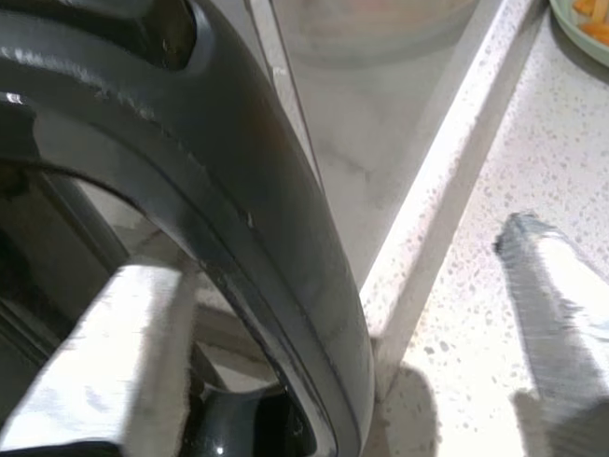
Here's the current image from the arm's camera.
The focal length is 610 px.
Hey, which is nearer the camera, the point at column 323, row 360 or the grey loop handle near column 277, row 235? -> The grey loop handle near column 277, row 235
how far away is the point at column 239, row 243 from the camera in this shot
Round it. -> ~4in
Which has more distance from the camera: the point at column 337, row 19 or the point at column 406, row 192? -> The point at column 406, row 192
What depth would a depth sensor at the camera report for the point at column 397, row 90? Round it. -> ~9in
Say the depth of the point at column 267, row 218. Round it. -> ~4in
